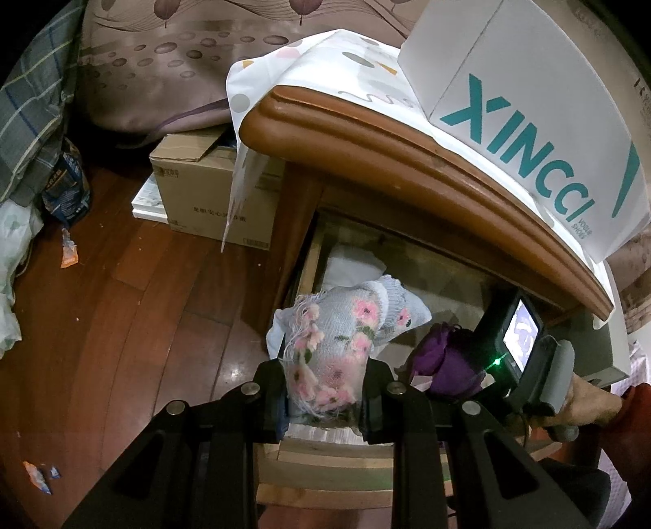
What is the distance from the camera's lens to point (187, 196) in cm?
44.8

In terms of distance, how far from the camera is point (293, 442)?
19.4cm

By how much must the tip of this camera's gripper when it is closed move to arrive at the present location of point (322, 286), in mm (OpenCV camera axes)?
(-2, -24, 132)

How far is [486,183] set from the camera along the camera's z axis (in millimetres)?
109

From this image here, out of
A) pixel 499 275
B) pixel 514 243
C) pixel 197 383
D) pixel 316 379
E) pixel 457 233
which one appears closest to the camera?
pixel 316 379

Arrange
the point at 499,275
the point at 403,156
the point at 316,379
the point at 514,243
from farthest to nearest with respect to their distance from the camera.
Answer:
the point at 499,275 → the point at 514,243 → the point at 403,156 → the point at 316,379

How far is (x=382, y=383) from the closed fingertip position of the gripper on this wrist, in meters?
0.052

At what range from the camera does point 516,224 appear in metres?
0.119

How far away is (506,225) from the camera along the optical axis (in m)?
0.119

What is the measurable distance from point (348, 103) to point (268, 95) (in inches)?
1.53

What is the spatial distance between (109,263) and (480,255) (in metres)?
0.734

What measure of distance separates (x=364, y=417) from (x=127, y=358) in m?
0.560

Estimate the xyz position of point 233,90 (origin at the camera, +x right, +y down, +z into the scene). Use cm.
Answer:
(-14.0, -28.5, 28.8)

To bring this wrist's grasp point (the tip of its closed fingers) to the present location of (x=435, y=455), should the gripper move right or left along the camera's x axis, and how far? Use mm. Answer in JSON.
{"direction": "right", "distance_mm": 29}

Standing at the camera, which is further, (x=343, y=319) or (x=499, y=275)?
(x=499, y=275)

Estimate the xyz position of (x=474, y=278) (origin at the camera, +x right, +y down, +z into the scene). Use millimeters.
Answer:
(268, 5, 392)

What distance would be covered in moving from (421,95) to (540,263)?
148 millimetres

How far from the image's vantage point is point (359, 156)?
10.4 centimetres

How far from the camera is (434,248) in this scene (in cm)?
19.6

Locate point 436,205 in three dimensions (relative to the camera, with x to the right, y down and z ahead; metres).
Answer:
(0.057, -0.036, 0.116)

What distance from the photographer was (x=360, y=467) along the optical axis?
16.4cm

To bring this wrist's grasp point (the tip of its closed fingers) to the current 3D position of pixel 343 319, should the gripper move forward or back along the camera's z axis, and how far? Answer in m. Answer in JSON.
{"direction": "back", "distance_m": 0.037}

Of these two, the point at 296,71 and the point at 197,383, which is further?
the point at 197,383

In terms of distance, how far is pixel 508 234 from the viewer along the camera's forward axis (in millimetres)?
121

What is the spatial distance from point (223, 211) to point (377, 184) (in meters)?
0.452

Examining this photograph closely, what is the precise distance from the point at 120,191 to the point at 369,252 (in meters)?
0.765

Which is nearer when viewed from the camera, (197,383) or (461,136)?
(461,136)
